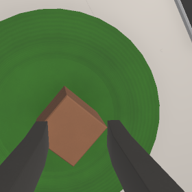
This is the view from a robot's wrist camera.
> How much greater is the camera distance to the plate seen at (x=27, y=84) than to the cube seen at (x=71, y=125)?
Around 3 centimetres deeper.
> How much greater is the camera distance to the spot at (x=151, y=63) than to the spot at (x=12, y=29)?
Around 5 centimetres deeper.
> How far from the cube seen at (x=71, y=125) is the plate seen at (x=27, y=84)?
7 centimetres
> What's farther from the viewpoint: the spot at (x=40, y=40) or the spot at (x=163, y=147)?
Farther: the spot at (x=163, y=147)
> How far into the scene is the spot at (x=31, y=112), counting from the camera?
Approximately 22 centimetres.
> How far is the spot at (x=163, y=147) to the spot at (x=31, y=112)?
It comes to 17 centimetres.
